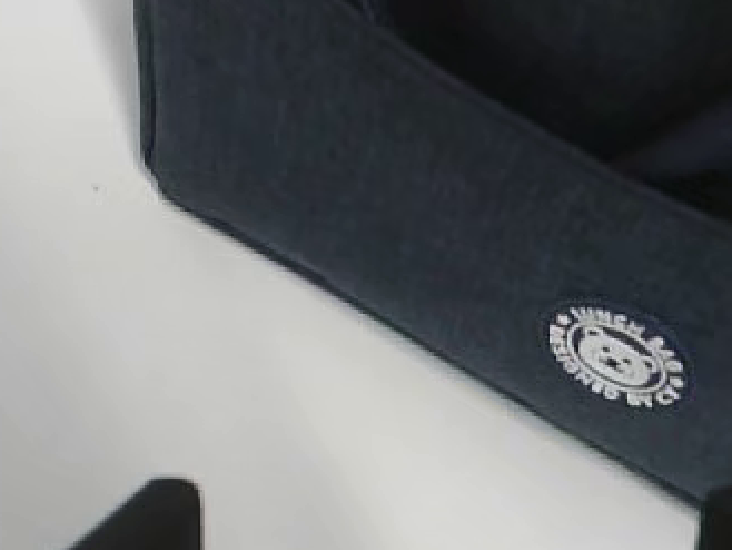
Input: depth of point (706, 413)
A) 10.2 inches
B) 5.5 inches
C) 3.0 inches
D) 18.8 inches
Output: A
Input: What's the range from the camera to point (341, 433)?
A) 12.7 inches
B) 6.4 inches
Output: A
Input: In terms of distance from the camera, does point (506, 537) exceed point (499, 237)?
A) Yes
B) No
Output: A
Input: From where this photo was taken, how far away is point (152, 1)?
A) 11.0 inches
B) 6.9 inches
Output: A
